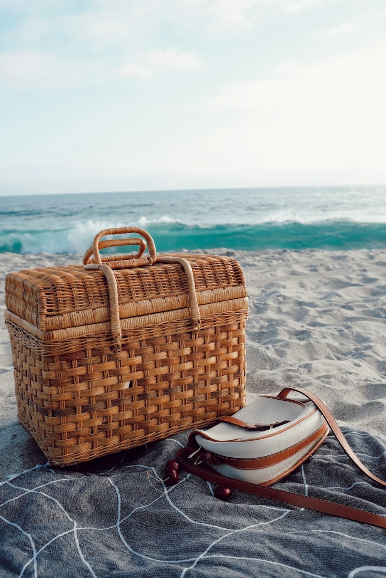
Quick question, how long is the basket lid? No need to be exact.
0.41 m.
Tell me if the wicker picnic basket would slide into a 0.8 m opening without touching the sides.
Yes.
